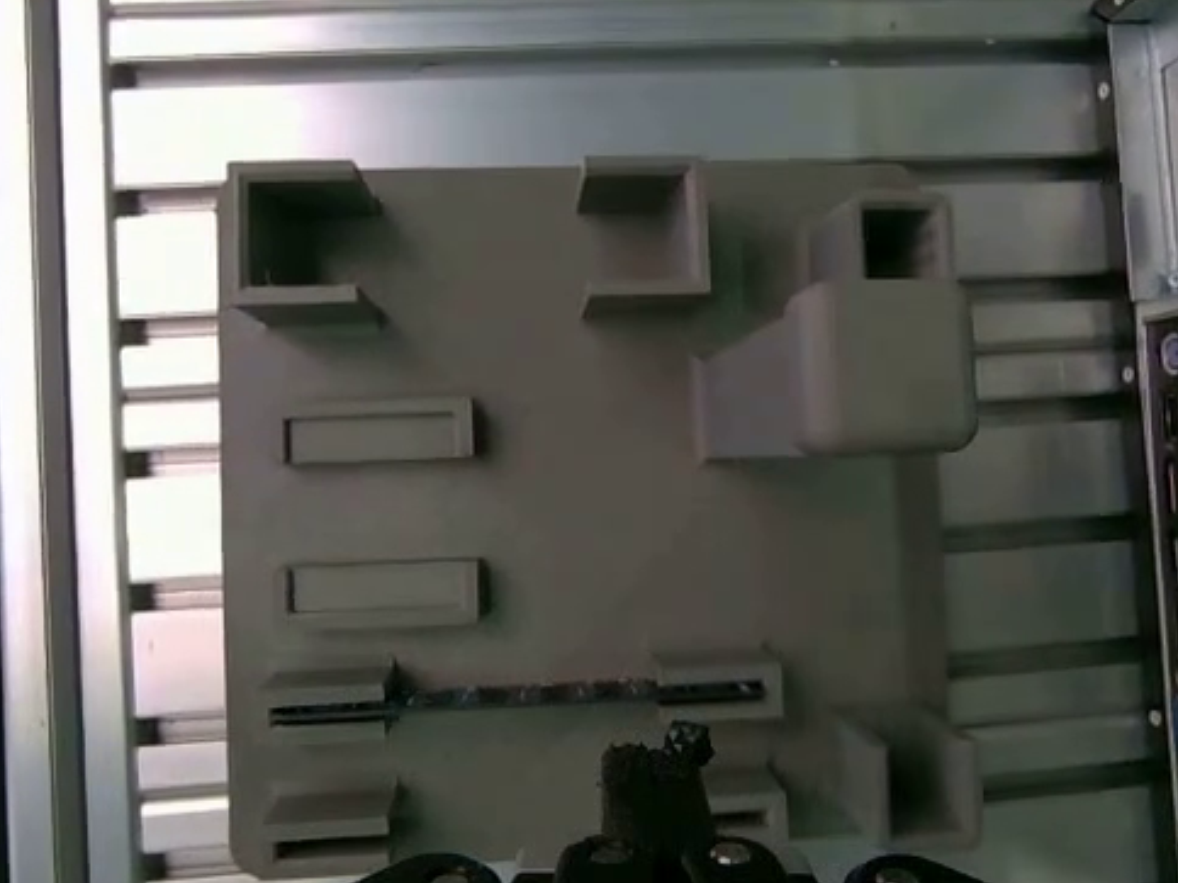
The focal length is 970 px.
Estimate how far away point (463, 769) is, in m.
0.283
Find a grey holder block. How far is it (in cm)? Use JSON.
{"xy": [651, 203], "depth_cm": 28.1}
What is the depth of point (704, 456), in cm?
28.9
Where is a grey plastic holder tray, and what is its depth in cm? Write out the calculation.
Pixel: (580, 434)
Edges: (224, 520), (937, 505)
Span in the image = sqrt((937 - 224)**2 + (520 - 505)**2) = 713 px
True span ~ 21.5 cm
Distance = focal length * true span / span in the image = 970 * 21.5 / 713 = 29.2 cm
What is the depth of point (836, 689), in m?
0.293
